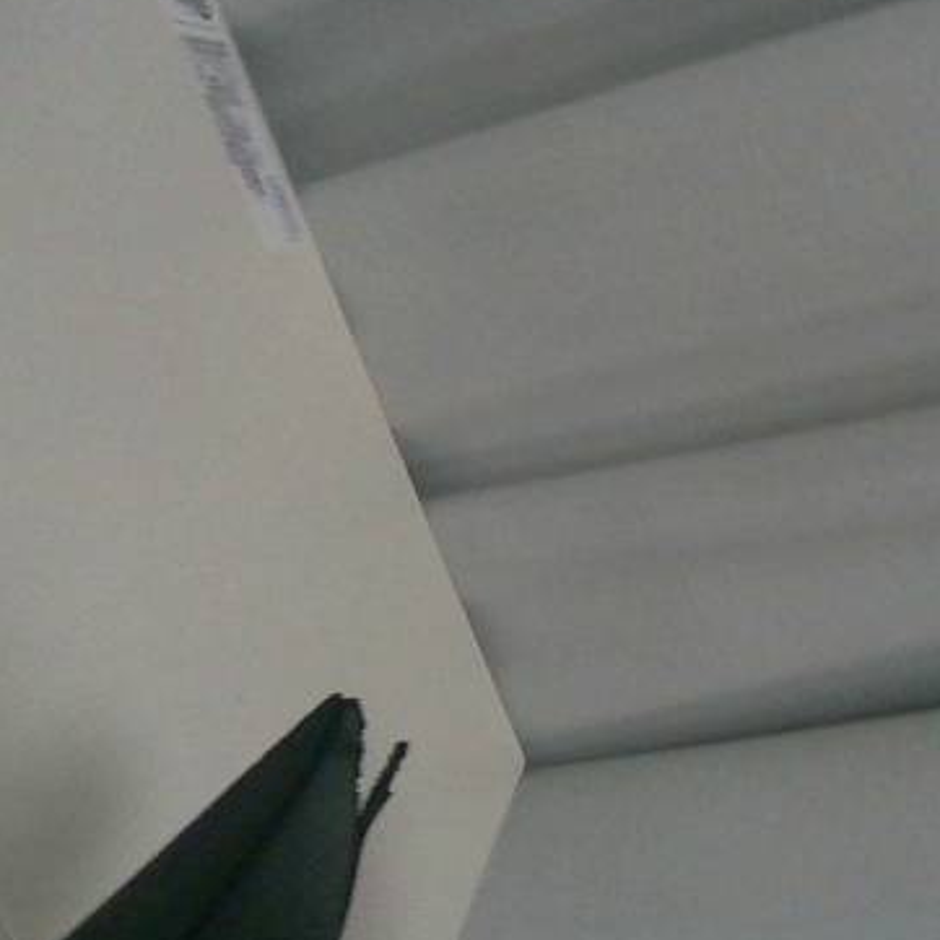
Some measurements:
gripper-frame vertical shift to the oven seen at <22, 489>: Down by 2 centimetres
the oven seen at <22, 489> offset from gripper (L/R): Left by 11 centimetres
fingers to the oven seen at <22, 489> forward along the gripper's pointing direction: 7 centimetres
